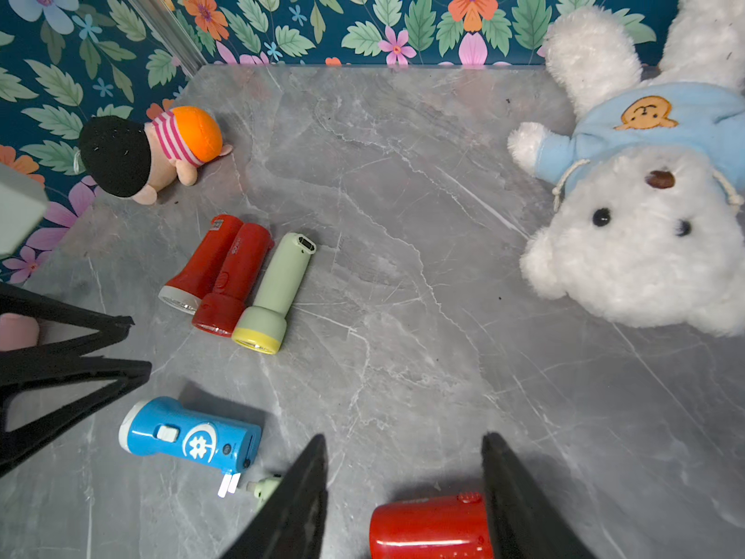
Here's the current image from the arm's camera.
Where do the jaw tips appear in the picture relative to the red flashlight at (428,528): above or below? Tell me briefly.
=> The jaw tips appear above the red flashlight at (428,528) in the picture.
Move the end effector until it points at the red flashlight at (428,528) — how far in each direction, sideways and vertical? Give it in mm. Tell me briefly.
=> Just 20 millimeters right and 148 millimeters down.
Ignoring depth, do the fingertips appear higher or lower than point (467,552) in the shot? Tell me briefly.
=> The fingertips are higher in the shot.
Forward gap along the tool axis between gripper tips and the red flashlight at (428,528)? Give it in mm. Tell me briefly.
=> Around 54 millimeters forward.
